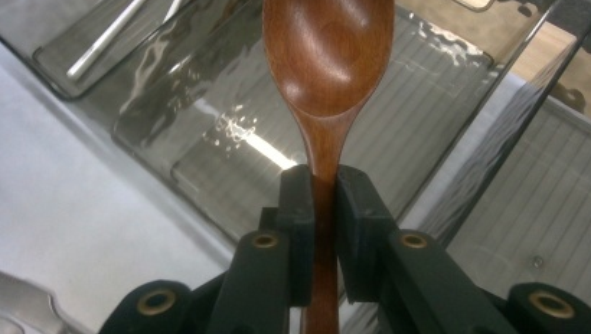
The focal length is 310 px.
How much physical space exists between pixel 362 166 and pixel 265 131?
8.2cm

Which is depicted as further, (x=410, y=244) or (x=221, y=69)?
(x=221, y=69)

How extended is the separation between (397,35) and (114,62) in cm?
25.6

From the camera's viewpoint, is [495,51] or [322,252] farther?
[495,51]

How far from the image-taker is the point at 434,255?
0.206 feet

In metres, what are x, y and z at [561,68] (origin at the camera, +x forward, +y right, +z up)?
(0.183, 0.156, 0.058)

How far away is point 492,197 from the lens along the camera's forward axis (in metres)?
0.233

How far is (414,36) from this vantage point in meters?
0.284

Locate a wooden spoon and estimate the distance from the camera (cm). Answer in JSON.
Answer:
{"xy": [327, 61], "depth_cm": 8.1}

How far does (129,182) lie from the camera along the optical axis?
243mm

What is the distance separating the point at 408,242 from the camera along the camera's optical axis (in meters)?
0.069

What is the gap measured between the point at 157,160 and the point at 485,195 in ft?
0.831

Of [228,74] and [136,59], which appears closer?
[136,59]

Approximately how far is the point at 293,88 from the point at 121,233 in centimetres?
20.7

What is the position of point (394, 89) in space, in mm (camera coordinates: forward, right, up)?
(266, 84, 65)

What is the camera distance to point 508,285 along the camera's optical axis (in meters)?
0.212

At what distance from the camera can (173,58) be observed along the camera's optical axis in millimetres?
218

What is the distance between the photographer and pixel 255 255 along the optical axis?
6.3 centimetres
